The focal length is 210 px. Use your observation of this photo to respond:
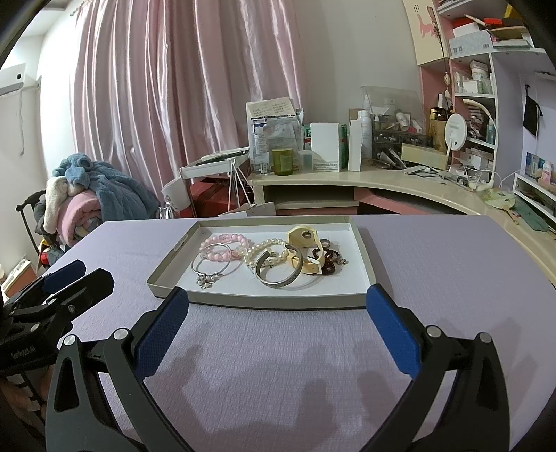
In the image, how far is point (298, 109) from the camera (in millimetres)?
820

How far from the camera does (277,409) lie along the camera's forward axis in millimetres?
132

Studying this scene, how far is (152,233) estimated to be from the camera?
0.445 meters

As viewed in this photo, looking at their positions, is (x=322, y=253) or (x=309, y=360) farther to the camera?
(x=322, y=253)

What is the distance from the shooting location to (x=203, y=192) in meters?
0.809

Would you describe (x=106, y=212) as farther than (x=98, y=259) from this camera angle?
Yes

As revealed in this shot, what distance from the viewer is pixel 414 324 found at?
67 mm

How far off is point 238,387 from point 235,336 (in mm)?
62

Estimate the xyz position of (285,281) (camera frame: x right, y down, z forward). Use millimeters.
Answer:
(10, 67, 257)

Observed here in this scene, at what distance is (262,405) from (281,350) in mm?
63

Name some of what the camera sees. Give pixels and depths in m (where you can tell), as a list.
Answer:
- pink bead bracelet (226,241)
- pearl bracelet (265,251)
- dark bead chain (330,261)
- cream watch strap (306,239): 0.331 m
- curved desk (399,181): 0.654 m
- charm (208,266): 0.320 m

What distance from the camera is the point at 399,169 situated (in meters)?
0.778

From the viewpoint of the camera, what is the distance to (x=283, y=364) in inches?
6.81

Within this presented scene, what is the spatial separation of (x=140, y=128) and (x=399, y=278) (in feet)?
4.412

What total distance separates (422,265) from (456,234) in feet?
0.491

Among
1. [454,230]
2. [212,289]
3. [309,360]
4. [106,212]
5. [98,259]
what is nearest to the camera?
[309,360]

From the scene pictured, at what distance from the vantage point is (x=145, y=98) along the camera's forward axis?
2.911ft

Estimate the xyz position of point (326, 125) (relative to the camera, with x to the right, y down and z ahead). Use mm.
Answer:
(178, -365, 703)
